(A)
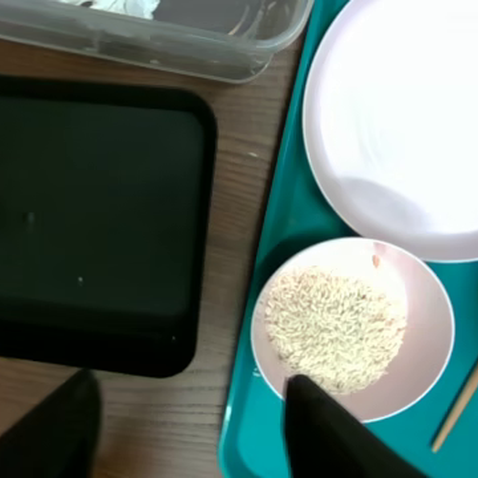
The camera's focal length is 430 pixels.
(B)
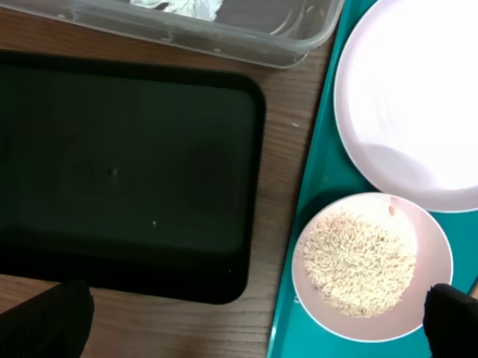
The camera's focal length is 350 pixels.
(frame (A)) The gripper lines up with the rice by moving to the right.
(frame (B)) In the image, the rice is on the right.
